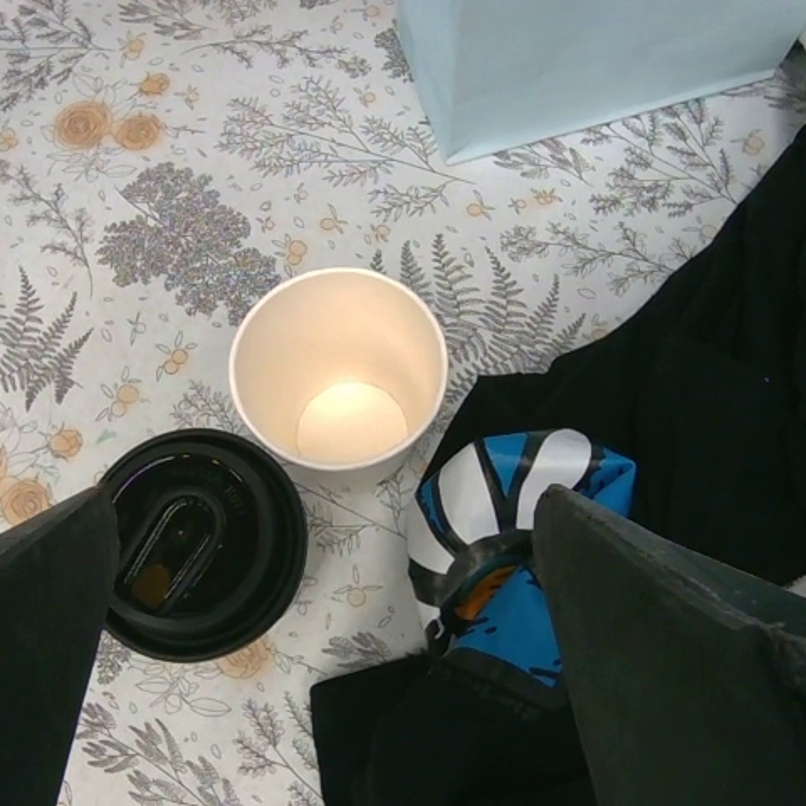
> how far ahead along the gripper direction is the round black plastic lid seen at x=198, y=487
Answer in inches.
2.8 in.
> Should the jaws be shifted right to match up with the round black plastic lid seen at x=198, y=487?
No.
